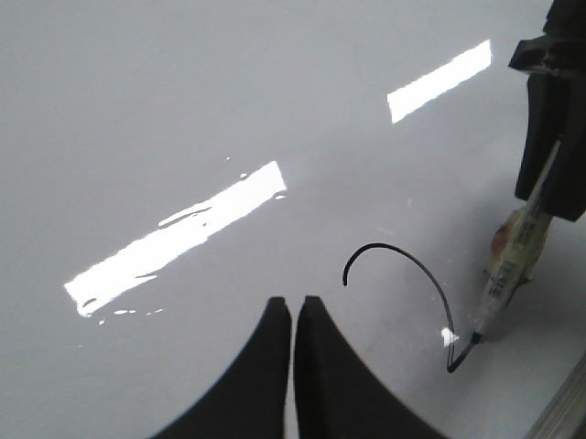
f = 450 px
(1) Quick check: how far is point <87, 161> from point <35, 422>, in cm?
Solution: 14.2 cm
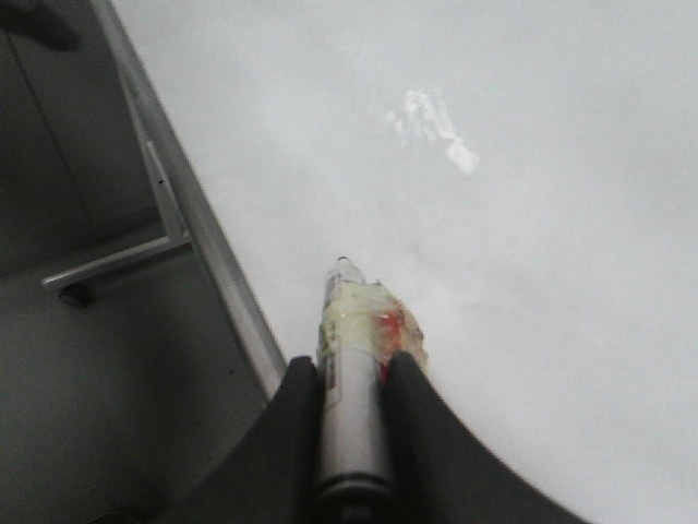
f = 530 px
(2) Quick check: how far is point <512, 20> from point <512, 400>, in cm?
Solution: 16.3 cm
